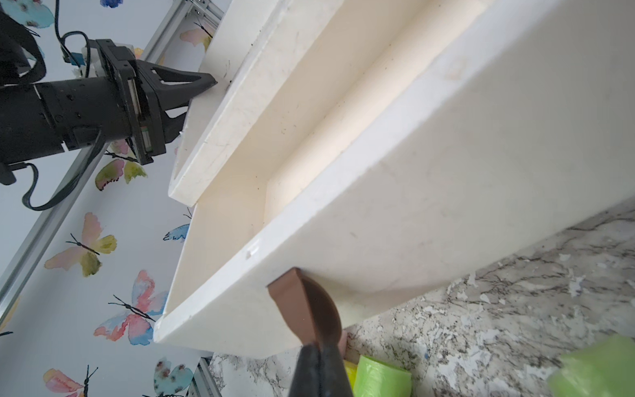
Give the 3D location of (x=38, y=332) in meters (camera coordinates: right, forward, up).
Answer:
(-0.526, 0.497, -0.235)

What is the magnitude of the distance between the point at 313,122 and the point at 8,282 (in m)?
0.600

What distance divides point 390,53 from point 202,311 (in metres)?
0.183

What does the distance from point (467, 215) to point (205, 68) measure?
0.324m

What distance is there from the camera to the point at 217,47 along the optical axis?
11.77 inches

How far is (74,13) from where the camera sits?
1.853 ft

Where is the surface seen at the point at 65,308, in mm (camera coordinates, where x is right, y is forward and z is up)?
(-496, 523, -202)

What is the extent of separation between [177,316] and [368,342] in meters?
0.238

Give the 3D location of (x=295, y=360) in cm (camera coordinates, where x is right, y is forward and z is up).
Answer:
(-3.3, 39.6, -22.1)

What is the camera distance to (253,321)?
5.24 inches

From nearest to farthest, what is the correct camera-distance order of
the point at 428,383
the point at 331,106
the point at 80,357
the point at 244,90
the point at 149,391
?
the point at 244,90, the point at 331,106, the point at 428,383, the point at 80,357, the point at 149,391

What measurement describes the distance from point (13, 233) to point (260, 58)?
627 millimetres

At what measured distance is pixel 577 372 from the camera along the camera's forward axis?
0.152 meters

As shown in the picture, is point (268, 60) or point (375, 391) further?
point (375, 391)

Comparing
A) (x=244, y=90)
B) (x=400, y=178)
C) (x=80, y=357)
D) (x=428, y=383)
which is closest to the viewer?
(x=400, y=178)

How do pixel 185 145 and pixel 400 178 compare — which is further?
pixel 185 145

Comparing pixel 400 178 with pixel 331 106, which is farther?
pixel 331 106

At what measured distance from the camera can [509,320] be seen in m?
0.223

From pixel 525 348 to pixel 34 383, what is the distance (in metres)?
0.763

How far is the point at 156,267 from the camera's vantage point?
2.033 ft

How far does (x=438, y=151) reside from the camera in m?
0.062

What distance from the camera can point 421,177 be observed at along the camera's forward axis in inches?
2.64

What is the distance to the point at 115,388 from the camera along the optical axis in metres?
0.553
